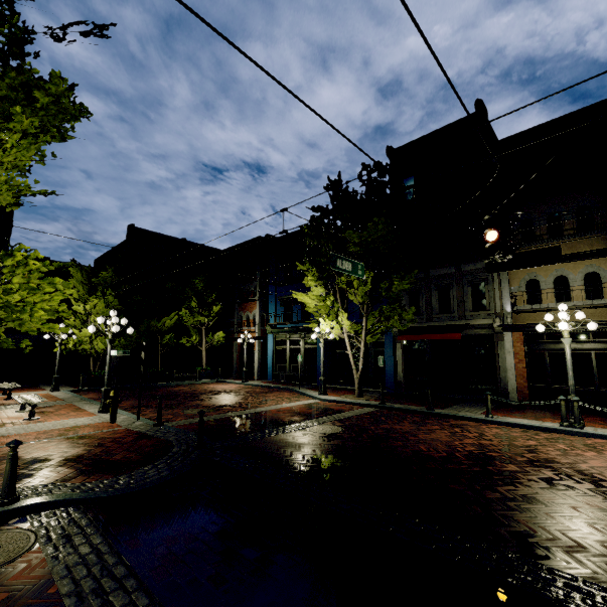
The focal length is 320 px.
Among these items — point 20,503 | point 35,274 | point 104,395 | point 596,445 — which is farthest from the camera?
point 104,395

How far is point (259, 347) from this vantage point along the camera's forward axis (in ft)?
86.5

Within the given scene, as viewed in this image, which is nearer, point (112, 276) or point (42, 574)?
point (42, 574)

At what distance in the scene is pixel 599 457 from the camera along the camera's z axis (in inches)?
284

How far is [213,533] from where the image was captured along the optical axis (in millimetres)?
4135

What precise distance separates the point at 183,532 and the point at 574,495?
610cm

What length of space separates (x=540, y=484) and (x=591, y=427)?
18.8ft

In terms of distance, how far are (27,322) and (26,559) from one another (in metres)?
3.42

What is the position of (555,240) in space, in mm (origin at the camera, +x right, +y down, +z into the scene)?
(10769, -2706, 13810)

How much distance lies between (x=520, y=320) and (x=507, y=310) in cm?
66

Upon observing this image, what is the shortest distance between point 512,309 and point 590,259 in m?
3.48

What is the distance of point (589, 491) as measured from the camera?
5.42 m

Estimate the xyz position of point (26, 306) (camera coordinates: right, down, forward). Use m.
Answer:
(-4.60, 0.05, 5.35)

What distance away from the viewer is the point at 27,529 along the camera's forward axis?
419 cm

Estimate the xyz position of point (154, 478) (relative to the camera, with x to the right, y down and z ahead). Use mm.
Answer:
(-2698, 3176, 5816)

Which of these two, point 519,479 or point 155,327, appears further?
point 155,327

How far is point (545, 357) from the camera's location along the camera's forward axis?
1349 centimetres

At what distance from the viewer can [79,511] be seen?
467cm

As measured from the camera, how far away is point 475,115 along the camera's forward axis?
53.4ft

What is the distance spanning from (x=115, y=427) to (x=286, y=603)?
8404mm

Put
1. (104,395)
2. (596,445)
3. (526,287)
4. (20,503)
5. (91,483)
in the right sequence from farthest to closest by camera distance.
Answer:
(526,287) > (104,395) > (596,445) > (91,483) > (20,503)

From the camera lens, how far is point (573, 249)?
44.0 feet

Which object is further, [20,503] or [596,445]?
[596,445]
